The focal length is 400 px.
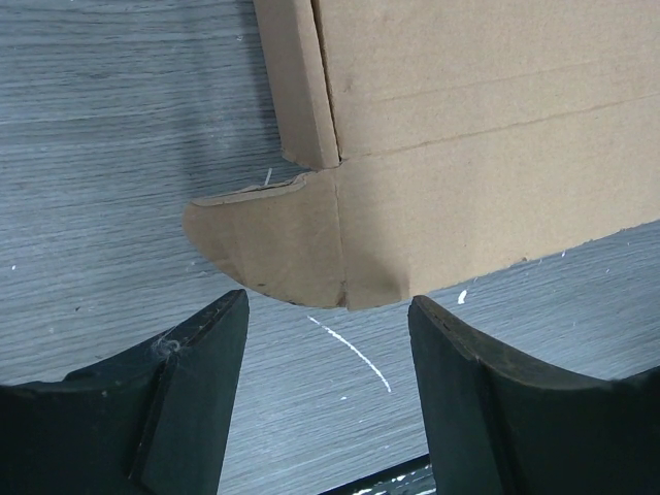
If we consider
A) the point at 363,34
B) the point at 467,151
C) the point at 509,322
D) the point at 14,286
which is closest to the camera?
the point at 363,34

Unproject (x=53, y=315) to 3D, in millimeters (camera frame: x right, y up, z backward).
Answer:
(-118, -28, -170)

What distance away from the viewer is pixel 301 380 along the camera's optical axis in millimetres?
223

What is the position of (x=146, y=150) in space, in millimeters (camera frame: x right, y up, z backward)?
(-74, 40, -163)

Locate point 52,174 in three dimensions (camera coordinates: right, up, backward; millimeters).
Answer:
(-108, 29, -154)

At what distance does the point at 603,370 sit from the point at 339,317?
9.58 inches

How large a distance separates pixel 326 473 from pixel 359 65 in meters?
0.235

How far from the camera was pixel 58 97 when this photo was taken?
14.8cm

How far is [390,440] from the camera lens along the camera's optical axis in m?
0.261

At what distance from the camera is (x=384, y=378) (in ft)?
0.797

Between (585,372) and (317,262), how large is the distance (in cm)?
28.2

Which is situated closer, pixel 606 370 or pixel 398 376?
pixel 398 376

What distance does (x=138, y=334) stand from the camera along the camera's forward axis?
0.606 feet

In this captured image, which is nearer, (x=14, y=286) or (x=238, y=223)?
(x=238, y=223)

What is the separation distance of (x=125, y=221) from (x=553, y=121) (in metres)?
0.173

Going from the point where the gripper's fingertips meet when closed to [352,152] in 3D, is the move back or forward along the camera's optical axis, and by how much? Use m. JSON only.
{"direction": "back", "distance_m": 0.021}

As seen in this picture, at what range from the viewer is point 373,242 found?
0.140m

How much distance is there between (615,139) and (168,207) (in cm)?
18.6

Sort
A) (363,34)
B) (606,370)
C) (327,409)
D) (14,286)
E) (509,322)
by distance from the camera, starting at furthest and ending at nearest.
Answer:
(606,370)
(509,322)
(327,409)
(14,286)
(363,34)

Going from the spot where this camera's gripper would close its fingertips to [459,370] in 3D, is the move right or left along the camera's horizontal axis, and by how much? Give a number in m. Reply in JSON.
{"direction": "right", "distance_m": 0.031}

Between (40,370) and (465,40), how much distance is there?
0.213 meters

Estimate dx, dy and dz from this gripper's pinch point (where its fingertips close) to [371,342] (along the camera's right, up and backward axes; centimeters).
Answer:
(2.6, -3.6, -8.2)

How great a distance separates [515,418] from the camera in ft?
0.207

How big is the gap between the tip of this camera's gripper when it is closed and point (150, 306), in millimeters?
87

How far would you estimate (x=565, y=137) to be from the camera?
0.153 meters

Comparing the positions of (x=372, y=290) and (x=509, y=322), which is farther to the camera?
(x=509, y=322)

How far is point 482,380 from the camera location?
77 millimetres
